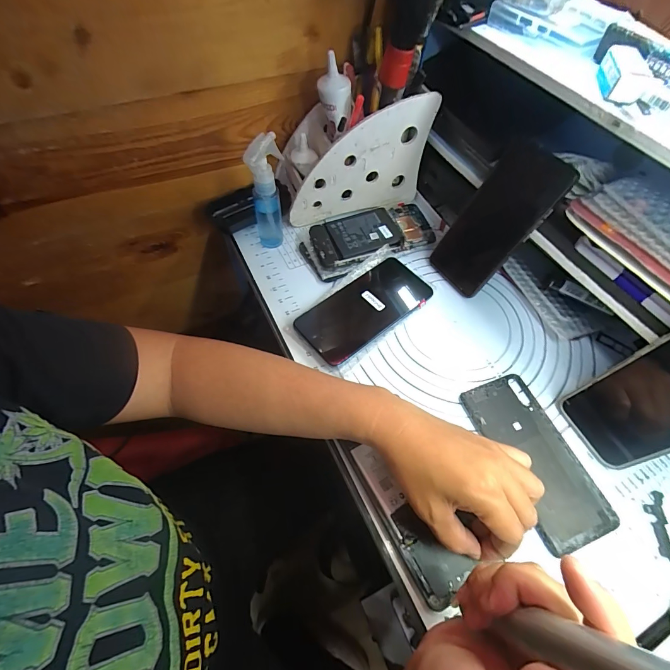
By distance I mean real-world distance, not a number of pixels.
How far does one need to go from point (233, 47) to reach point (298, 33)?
0.069 meters

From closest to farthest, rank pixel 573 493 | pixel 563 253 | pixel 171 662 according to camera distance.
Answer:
pixel 171 662 < pixel 573 493 < pixel 563 253

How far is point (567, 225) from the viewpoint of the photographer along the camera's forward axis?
1.148 ft

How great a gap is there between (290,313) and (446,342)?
0.182m

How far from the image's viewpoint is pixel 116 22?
304mm

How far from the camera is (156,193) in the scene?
43.9cm

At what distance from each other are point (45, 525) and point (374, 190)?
46.4 centimetres

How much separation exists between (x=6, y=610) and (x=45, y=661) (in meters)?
0.047

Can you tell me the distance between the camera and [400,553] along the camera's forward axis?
0.294 m

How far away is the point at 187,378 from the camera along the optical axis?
1.103 ft

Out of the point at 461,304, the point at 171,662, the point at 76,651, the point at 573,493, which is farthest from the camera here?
the point at 461,304

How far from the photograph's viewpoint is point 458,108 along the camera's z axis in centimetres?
39.6

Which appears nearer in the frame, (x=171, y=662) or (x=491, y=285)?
(x=171, y=662)

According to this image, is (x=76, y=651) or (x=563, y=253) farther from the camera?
(x=563, y=253)

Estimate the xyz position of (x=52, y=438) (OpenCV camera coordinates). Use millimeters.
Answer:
(-194, 71, 244)

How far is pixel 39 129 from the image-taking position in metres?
0.345

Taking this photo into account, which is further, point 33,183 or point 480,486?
point 33,183

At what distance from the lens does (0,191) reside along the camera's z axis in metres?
0.373

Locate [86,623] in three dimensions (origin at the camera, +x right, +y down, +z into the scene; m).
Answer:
(-0.159, 0.184, 0.226)

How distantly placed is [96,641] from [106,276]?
0.422m

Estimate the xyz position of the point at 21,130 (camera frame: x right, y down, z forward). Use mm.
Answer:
(-301, -197, 341)

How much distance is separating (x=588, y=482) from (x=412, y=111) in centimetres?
41.8

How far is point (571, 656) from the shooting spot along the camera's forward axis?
140mm
